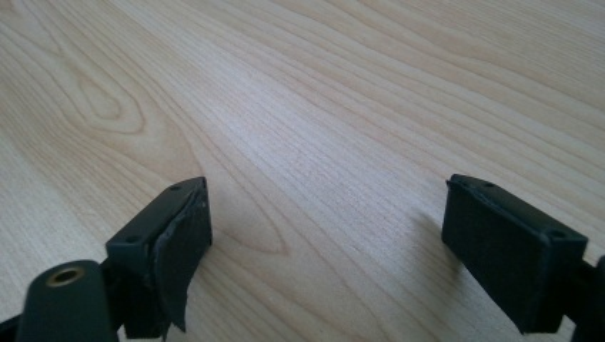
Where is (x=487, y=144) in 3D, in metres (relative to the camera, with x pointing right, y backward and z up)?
(0.073, -0.121, 0.010)

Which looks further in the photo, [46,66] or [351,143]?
[46,66]

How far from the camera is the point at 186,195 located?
77mm

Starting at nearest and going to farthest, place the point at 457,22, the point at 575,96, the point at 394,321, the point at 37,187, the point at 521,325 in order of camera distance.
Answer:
the point at 521,325 < the point at 394,321 < the point at 37,187 < the point at 575,96 < the point at 457,22

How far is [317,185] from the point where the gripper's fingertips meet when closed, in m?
0.003

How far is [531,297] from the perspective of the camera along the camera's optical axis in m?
0.060

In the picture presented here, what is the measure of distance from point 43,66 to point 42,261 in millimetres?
97

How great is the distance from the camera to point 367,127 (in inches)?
4.93

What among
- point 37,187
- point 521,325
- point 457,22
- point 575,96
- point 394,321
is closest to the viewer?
point 521,325

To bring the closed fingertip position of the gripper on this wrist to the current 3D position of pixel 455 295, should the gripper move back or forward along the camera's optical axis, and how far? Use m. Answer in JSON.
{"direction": "back", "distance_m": 0.018}

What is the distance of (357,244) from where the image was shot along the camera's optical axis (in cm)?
10.3

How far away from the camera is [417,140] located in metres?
0.122

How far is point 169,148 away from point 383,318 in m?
0.097

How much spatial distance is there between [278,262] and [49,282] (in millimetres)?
59

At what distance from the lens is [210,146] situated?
0.398 ft

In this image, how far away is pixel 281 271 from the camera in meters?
0.098

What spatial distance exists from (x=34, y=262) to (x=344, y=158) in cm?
11.0

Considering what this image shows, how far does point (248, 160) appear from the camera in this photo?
11.8 cm

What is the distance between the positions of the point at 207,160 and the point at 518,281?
3.98 inches

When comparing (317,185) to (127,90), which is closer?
(317,185)

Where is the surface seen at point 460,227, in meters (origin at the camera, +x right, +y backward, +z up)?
(0.041, -0.081, -0.015)

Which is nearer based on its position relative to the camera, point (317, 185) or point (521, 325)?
point (521, 325)

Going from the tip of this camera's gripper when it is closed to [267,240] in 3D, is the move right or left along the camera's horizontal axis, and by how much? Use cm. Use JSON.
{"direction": "left", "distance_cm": 2.0}

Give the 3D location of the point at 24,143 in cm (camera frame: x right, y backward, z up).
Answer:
(-11.0, -12.2, 1.1)

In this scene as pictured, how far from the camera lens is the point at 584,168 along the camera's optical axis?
116mm

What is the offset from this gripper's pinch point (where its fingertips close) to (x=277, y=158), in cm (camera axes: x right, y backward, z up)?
(-1.8, -0.6, 1.1)
